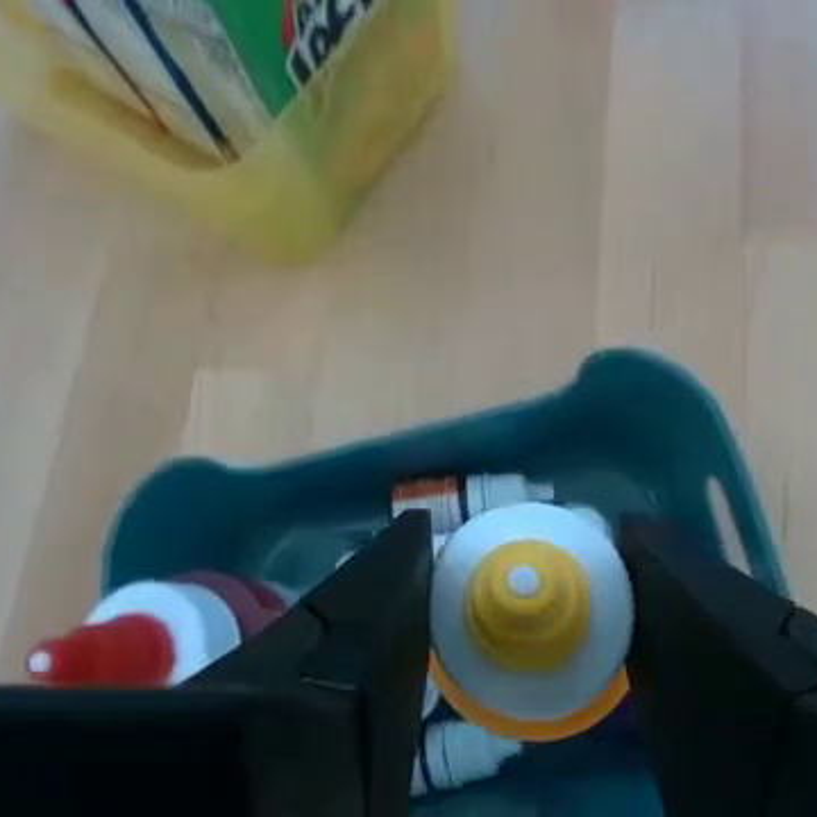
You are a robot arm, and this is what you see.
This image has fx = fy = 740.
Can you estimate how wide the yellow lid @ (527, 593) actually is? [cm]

1.5 cm

